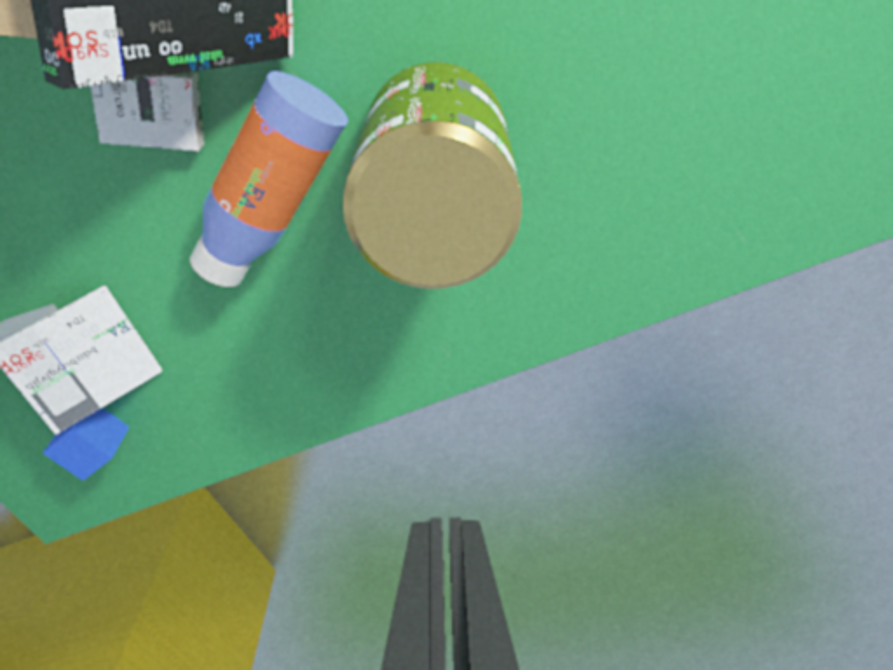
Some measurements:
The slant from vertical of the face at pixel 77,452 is 90 deg.
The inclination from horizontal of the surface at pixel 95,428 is 90 deg.
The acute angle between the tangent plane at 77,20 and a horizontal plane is 51 deg.
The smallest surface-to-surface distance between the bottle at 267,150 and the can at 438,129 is 0.9 centimeters.
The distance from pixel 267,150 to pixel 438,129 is 11.0 centimeters.
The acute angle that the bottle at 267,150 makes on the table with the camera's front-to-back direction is 33 deg.
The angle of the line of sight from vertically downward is 33 deg.
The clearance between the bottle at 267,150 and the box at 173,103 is 1.6 centimeters.
